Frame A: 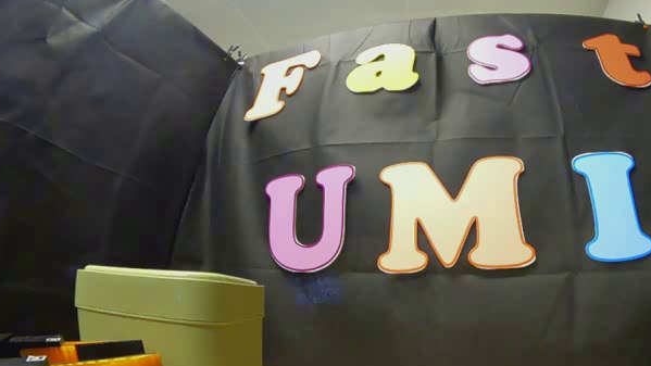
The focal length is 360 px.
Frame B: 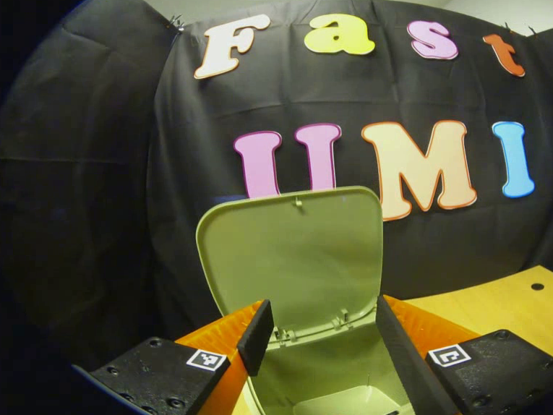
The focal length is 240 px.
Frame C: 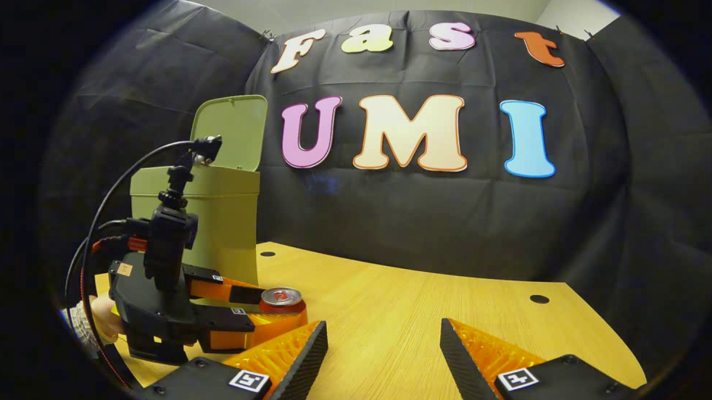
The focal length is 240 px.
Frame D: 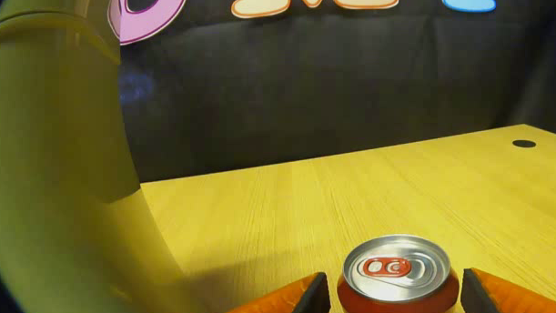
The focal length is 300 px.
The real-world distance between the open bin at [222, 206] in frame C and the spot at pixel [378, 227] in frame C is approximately 0.51m.
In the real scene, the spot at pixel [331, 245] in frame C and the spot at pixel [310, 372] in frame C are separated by 0.71m, point to point.
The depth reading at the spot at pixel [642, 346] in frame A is 0.38m.
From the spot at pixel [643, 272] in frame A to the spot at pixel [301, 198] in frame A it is 0.89m.
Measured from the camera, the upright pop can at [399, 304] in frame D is 0.09m away.
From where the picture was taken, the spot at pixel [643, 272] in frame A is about 0.45m away.
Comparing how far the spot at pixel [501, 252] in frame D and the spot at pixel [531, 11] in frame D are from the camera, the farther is the spot at pixel [531, 11] in frame D.
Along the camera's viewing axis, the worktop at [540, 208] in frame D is 0.25m out.
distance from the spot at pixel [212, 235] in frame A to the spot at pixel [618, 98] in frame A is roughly 1.29m
